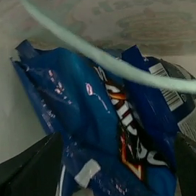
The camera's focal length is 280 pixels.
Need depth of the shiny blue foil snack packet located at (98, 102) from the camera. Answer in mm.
about 199 millimetres
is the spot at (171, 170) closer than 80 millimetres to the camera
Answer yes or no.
no
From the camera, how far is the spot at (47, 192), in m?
about 0.12 metres
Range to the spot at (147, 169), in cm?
about 20 centimetres
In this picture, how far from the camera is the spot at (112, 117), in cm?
about 20 centimetres
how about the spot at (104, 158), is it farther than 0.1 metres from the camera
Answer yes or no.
yes
